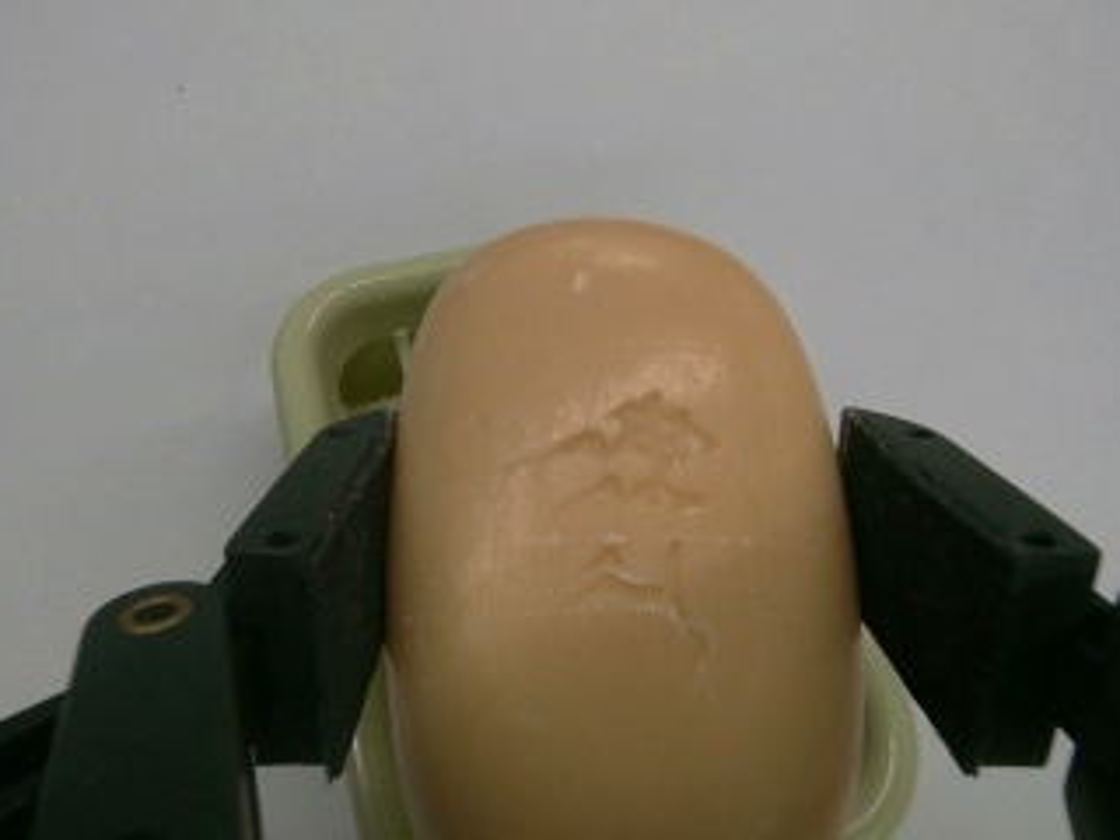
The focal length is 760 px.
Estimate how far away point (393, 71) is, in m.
0.220
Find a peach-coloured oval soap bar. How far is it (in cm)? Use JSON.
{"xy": [624, 603], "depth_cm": 7.4}
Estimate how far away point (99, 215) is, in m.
0.190
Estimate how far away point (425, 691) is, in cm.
7.5
